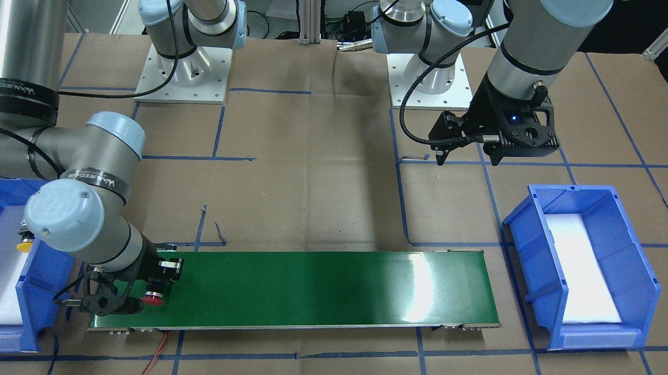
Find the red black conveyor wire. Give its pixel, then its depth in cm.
(166, 334), 73.3 cm
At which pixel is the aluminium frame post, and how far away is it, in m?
(310, 10), 1.089 m
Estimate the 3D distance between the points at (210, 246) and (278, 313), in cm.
24.8
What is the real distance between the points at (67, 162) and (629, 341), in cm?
103.0
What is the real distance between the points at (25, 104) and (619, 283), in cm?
111.2
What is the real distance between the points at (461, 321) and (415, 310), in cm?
9.2
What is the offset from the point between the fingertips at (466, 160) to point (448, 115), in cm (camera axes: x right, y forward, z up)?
-5.8, -9.0, 5.6
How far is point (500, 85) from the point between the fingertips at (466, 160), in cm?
18.3
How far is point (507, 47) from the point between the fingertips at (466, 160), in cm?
22.3
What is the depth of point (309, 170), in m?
0.95
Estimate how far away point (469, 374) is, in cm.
73.5
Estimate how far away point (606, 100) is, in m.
1.15
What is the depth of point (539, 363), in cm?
74.8
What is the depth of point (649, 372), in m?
0.75
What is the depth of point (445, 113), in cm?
51.6
